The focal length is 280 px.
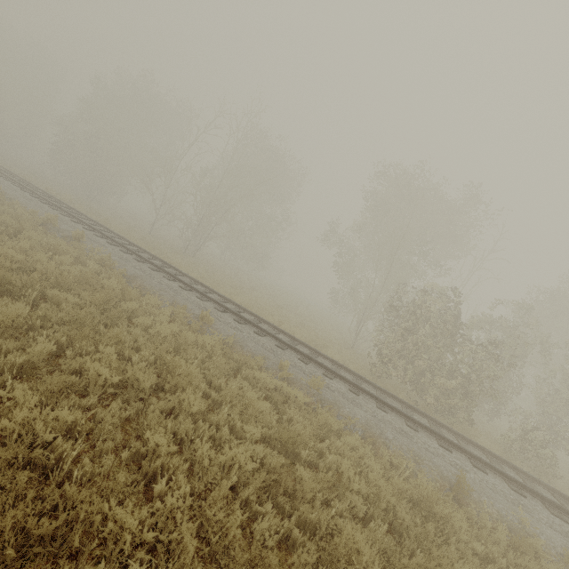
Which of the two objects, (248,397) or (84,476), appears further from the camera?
(248,397)

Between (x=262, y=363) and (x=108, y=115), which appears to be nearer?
(x=262, y=363)

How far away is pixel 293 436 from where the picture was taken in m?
5.75

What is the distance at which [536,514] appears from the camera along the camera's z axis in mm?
7375

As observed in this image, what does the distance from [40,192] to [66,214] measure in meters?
5.90

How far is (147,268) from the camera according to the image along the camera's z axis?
12.6 metres

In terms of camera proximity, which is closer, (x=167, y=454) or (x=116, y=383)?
(x=167, y=454)

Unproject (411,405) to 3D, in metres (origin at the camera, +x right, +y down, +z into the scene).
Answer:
(4.75, 4.55, 10.66)

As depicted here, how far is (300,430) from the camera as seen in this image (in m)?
6.52

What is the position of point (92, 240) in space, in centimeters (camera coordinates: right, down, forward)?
(-902, -207, 1340)

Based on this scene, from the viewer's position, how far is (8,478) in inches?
116

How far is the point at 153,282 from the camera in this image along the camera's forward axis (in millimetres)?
11562

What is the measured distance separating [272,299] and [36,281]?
1883cm

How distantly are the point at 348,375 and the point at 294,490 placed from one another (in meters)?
6.93

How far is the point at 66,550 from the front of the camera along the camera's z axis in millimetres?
2824

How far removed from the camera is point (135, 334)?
7.30 meters

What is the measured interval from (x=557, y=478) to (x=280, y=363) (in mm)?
13713

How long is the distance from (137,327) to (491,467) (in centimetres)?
1110

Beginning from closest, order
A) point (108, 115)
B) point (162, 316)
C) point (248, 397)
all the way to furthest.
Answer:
point (248, 397) < point (162, 316) < point (108, 115)

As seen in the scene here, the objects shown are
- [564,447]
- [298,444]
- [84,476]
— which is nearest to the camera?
[84,476]
